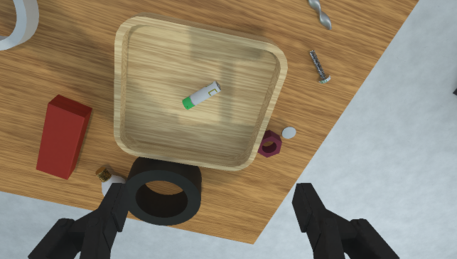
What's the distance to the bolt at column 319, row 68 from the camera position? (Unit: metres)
0.328 metres

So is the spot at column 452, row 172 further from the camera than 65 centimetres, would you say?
yes

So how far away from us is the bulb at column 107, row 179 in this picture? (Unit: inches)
14.9 inches

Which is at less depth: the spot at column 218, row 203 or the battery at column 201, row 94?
the battery at column 201, row 94

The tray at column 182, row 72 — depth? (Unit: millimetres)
324 millimetres

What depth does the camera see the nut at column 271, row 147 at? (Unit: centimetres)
38.8 centimetres

